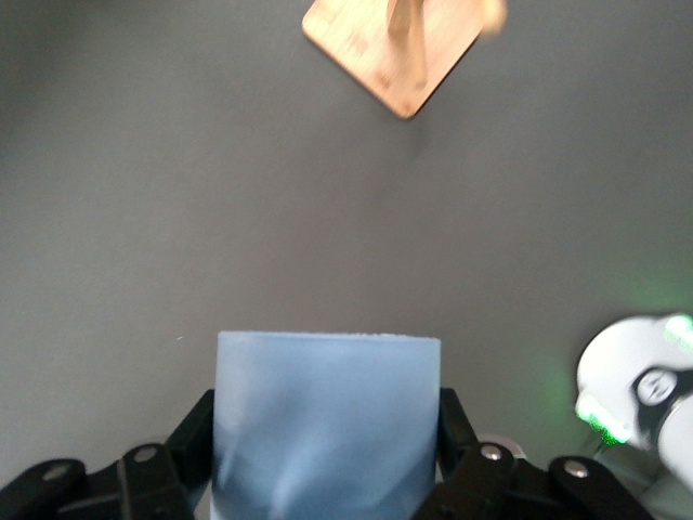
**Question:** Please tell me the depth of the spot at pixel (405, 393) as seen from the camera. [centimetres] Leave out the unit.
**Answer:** 11

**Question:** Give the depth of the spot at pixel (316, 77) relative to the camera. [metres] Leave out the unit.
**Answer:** 0.49

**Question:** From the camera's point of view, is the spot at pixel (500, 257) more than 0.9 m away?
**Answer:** No.

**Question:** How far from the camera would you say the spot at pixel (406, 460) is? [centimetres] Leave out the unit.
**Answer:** 11

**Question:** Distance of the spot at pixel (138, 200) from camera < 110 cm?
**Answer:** Yes.

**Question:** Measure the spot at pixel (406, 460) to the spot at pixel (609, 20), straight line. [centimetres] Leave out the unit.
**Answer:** 56

